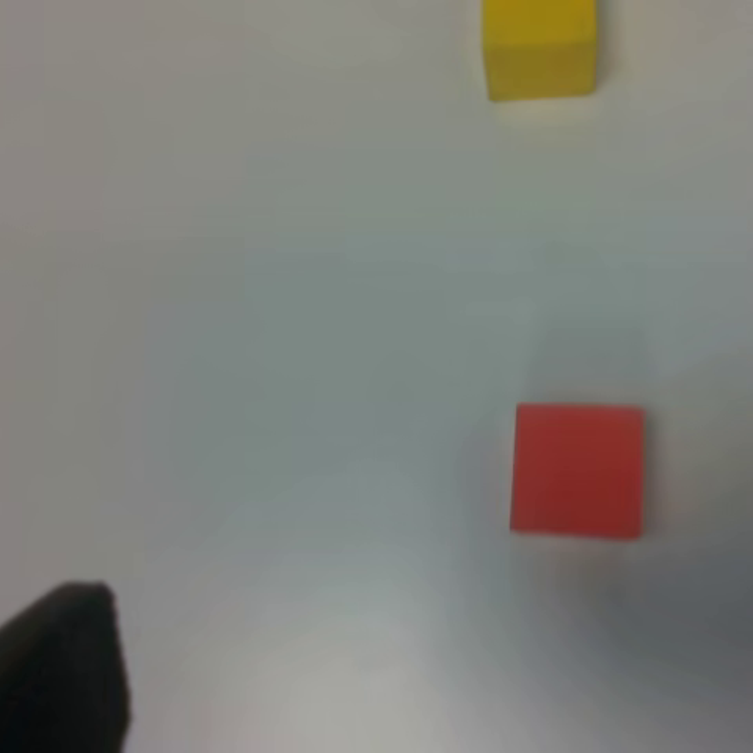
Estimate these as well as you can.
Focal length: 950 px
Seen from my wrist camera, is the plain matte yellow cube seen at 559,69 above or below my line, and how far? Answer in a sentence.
On the wrist cam picture, the plain matte yellow cube seen at 559,69 is away from where the fingers aim, vertically, by 4.5 centimeters up.
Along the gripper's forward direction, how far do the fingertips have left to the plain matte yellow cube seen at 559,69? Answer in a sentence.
Ignoring sideways offset, the plain matte yellow cube seen at 559,69 is ahead of the fingertips along the tool axis by 23.5 centimeters.
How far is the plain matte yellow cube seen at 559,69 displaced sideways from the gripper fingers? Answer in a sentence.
I need to move sideways to line up with the plain matte yellow cube seen at 559,69, and the move is 4.2 centimeters to the right.
